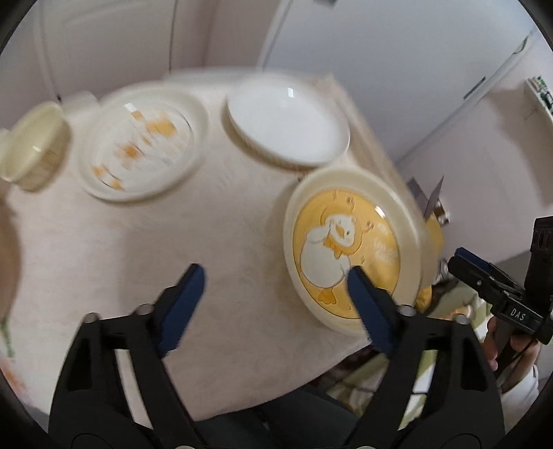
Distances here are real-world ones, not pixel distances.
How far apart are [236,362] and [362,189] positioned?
0.907ft

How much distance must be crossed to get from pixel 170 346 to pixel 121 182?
21.2 cm

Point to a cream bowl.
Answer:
[33, 152]

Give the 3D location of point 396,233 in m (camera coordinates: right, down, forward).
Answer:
(0.179, 0.024, 0.281)

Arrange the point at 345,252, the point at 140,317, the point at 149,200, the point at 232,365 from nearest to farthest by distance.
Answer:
the point at 140,317
the point at 232,365
the point at 149,200
the point at 345,252

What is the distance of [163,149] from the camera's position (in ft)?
0.755

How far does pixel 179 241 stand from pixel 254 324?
0.113 m

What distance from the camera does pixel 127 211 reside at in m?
0.191

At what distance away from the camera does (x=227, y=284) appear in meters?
0.201

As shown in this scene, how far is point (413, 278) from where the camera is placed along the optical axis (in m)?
0.246

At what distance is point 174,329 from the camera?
0.233ft

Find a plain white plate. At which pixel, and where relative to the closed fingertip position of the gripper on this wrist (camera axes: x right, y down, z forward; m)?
[287,126], offset (0.017, -0.175, 0.176)

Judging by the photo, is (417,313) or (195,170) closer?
(417,313)

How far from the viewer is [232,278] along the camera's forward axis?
0.205 meters

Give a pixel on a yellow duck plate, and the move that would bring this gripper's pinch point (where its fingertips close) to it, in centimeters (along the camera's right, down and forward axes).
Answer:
(349, 252), offset (9.2, 0.9, 12.4)

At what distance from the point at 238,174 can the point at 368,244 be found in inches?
7.59

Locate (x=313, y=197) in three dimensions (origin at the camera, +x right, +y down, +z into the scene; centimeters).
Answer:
(4.7, -2.6, 26.8)

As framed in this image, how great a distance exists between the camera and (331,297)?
0.726 ft

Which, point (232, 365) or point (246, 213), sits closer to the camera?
point (232, 365)

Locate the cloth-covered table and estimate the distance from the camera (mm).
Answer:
[214, 249], 211 mm

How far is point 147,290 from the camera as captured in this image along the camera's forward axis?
0.170 m
